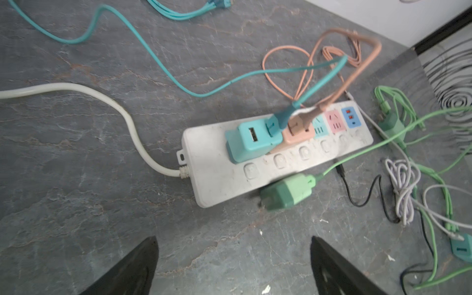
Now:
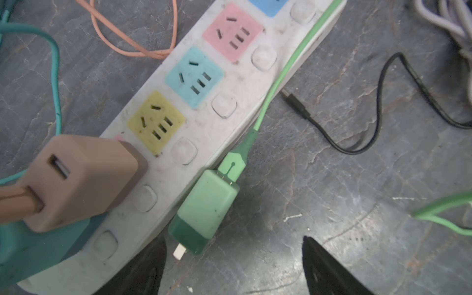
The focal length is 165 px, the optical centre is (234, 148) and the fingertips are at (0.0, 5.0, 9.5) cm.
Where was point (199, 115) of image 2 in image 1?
[314, 142]
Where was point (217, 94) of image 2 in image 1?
[324, 140]
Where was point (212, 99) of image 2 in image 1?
[322, 140]
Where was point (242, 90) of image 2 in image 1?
[333, 146]
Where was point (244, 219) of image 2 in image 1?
[302, 208]
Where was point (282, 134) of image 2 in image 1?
[329, 177]
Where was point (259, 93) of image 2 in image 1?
[339, 152]
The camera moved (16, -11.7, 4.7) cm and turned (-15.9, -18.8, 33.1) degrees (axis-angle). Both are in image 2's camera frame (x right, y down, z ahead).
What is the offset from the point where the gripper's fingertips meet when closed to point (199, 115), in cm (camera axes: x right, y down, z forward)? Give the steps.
Same point in image 1: (314, 142)
Lens distortion: small
Corrected for the turn = (314, 142) rotated by (15.9, 18.8, -33.1) degrees = (368, 9)
Parallax in x = 368 - 199 = 169 px
Pixels from centre = 368 - 234 = 134 px
Depth = (focal length * move right - pixels from centre * move ahead) / parallax = (165 * 16 - 134 * 4.7) / 169 = (2640 - 629.8) / 169 = 2010.2 / 169 = 11.9 cm
Right of the camera ≈ -2.5 cm
Down from the camera ≈ -2.2 cm
From the fingertips = (right, down, depth) - fingertips = (-2.5, -2.2, 11.9) - (0.0, 5.0, 9.5) = (-2.5, -7.2, 2.4) cm
Between the fingers? no
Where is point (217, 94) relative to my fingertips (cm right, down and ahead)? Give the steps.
Same point in image 1: (324, 140)
Lens distortion: small
Corrected for the turn = (324, 140) rotated by (15.9, 18.8, -33.1) degrees = (382, -5)
Parallax in x = 382 - 217 = 165 px
Pixels from centre = 382 - 234 = 148 px
Depth = (focal length * move right - pixels from centre * move ahead) / parallax = (165 * 16 - 148 * 4.7) / 165 = (2640 - 695.6) / 165 = 1944.4 / 165 = 11.8 cm
Right of the camera ≈ -1.2 cm
Down from the camera ≈ -3.6 cm
From the fingertips = (right, down, depth) - fingertips = (-1.2, -3.6, 11.8) - (0.0, 5.0, 9.5) = (-1.2, -8.6, 2.3) cm
Between the fingers? no
